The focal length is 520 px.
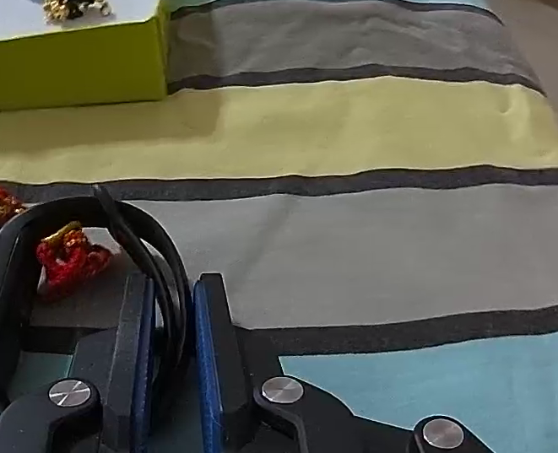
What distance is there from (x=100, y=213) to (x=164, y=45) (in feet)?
0.24

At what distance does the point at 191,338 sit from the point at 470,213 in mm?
92

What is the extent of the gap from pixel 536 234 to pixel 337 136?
0.07 m

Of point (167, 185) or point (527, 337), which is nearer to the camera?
point (527, 337)

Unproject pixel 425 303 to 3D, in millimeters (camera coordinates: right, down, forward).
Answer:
(40, 21, 137)

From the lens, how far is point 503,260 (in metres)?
0.14

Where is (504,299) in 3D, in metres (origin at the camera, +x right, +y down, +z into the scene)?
(0.065, 0.022, 0.137)

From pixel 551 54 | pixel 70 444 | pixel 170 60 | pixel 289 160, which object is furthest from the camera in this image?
pixel 551 54

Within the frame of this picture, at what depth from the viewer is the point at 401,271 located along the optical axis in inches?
5.61

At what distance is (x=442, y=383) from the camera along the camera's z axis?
123 millimetres

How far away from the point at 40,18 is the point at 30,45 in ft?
0.24

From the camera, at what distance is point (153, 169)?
16.1 centimetres

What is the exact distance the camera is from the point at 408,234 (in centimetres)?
15.0

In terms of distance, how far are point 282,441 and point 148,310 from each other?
0.04m

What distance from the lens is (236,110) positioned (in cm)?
17.8

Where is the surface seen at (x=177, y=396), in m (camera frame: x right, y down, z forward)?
(-0.023, 0.041, 0.118)

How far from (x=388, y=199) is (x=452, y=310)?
4.0cm

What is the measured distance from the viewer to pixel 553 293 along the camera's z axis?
5.46 inches

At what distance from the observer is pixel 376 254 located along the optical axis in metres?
0.15

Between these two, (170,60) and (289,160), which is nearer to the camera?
(289,160)

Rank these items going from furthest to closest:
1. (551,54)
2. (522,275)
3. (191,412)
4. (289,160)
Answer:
(551,54)
(289,160)
(522,275)
(191,412)

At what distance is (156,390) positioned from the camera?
0.378ft

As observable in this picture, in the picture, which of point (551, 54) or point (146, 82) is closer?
point (146, 82)
